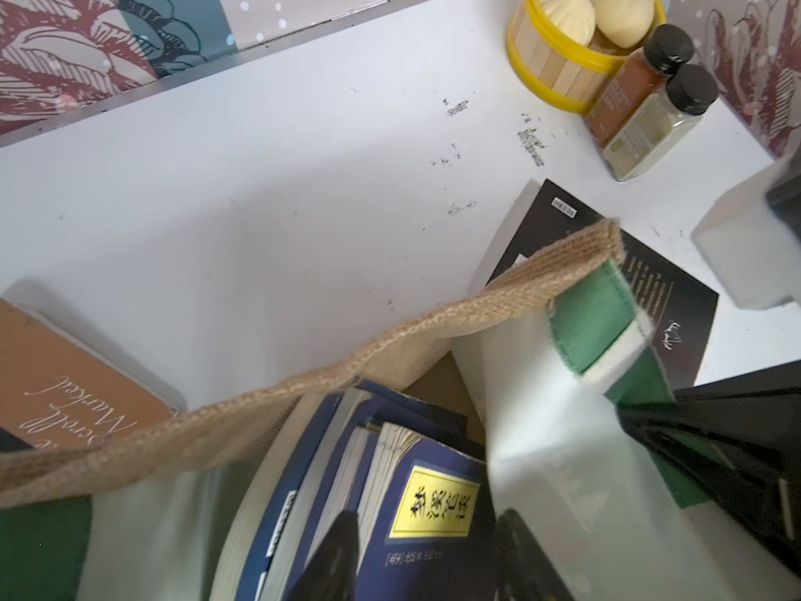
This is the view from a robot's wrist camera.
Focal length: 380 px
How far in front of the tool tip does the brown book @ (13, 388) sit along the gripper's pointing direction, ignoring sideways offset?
Approx. 14.8 centimetres.

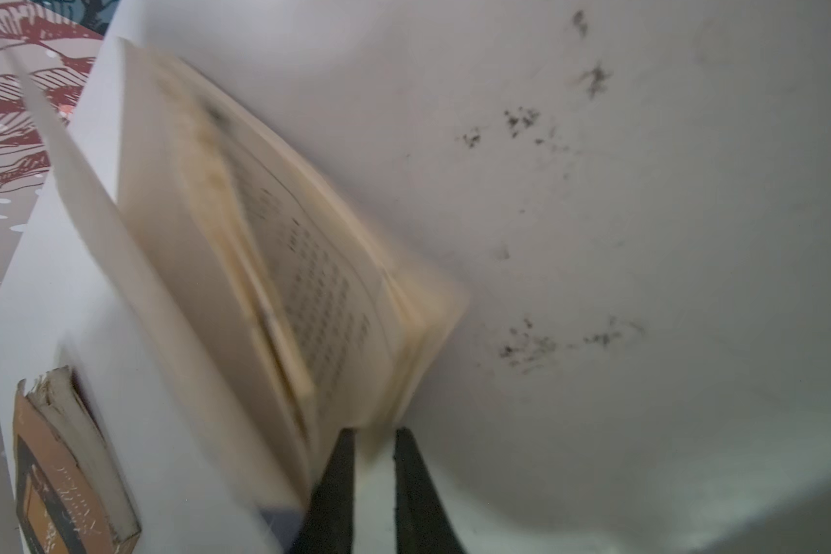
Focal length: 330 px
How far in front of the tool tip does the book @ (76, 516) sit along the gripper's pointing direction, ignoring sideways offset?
Approx. 7.7 centimetres.

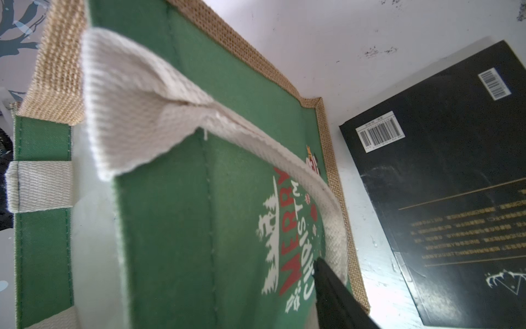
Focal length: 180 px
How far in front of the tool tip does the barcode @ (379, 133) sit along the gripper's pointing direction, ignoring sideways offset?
Approx. 13.3 centimetres.

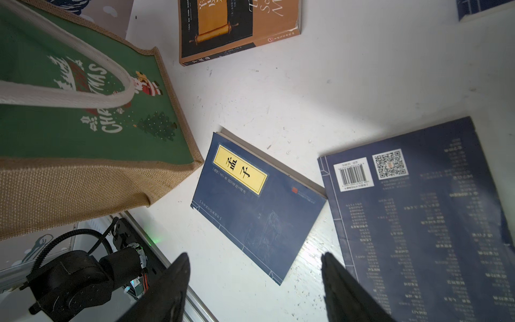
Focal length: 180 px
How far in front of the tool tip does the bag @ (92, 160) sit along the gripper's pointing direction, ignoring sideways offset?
Approx. 10.6 centimetres.

